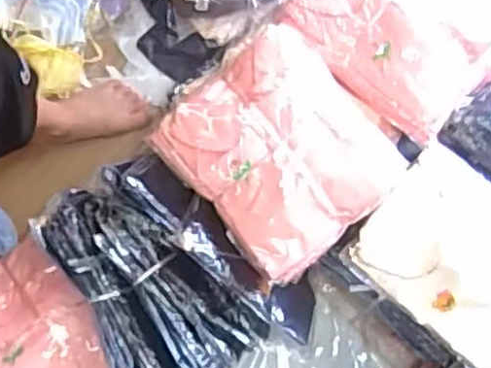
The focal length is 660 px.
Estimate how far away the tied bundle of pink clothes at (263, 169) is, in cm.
88.7
